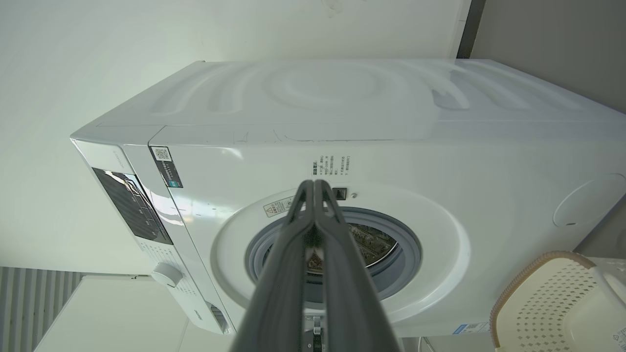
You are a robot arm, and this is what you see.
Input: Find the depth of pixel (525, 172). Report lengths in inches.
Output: 12.7 in
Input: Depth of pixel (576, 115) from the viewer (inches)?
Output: 14.2 in
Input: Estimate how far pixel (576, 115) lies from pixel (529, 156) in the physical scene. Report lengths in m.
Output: 0.162 m
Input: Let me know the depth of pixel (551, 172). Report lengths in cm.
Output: 32.3 cm
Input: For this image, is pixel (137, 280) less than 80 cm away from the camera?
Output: no
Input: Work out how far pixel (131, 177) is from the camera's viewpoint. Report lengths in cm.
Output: 33.0 cm
